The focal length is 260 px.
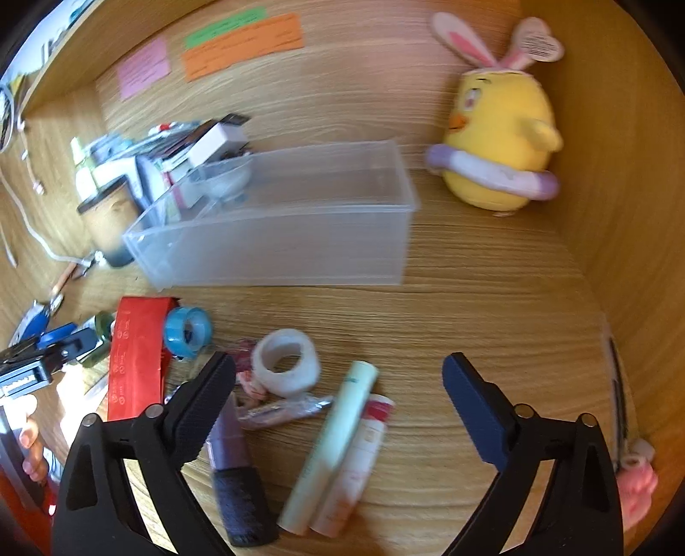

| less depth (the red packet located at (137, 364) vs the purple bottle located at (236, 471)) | the purple bottle |
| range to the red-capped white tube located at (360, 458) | 0.114 m |
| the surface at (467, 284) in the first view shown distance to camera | 0.202 m |
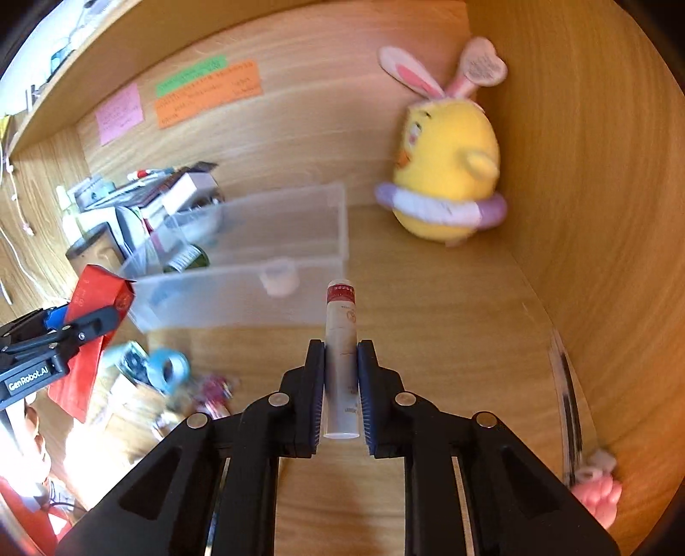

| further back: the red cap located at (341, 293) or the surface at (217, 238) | the surface at (217, 238) |
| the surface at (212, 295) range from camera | 0.217 m |
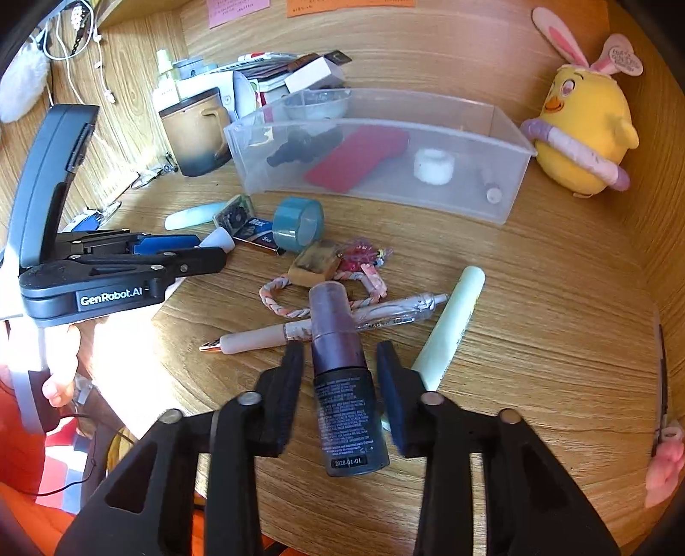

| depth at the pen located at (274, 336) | 0.137 m |
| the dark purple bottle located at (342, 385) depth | 0.095 m |
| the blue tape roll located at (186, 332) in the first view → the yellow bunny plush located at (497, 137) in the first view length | 0.312 m |
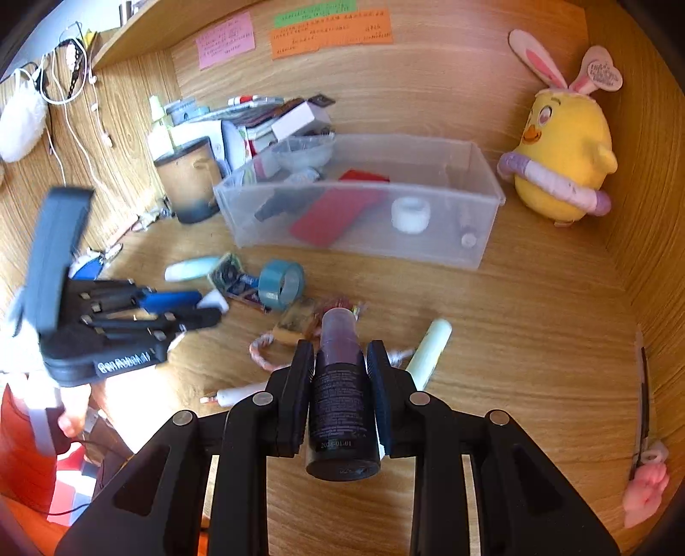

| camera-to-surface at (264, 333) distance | 0.198 m |
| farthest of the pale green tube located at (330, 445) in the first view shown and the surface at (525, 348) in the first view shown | the surface at (525, 348) in the first view shown |
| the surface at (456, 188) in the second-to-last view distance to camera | 0.183 m |
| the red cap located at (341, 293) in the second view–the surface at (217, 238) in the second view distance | 0.288 m |
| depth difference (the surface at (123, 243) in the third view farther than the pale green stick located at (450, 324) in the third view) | 0.024 m |
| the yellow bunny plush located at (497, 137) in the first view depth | 0.188 m |
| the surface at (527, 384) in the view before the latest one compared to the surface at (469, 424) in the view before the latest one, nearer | the surface at (469, 424) in the view before the latest one |
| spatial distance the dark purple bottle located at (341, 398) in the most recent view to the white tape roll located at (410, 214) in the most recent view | 0.155 m |
